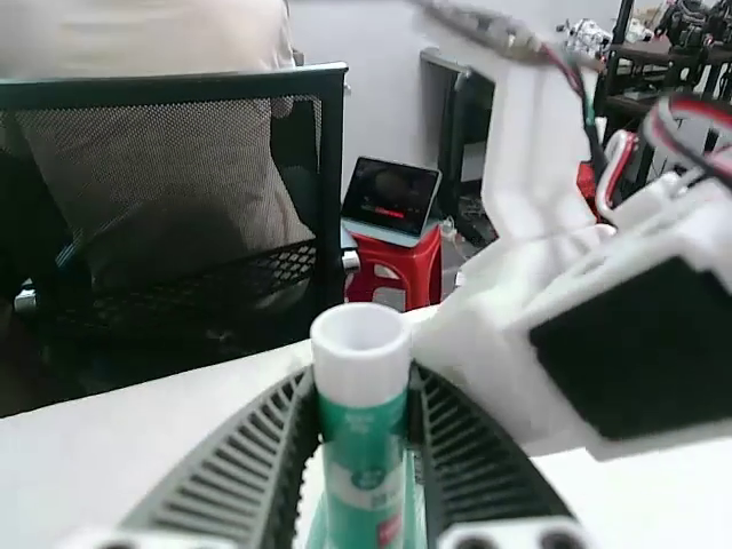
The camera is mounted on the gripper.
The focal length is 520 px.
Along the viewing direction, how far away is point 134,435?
~42.5 centimetres

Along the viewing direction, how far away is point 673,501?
~38.1 centimetres

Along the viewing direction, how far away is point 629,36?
~201.1 centimetres

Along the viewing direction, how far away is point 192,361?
~80.9 centimetres

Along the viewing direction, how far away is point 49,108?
~54.1 centimetres

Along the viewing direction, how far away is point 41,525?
~35.7 centimetres

